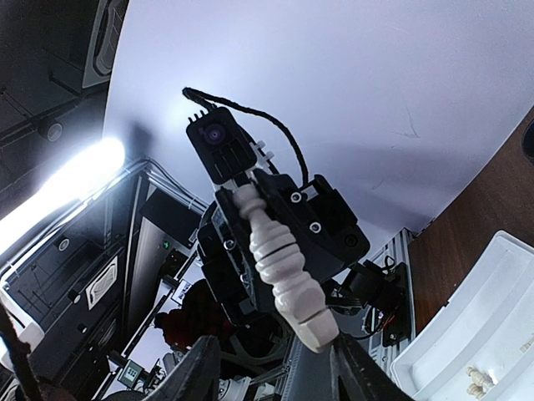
the white divided tray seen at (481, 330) separation from fingertips (millimeters): 342
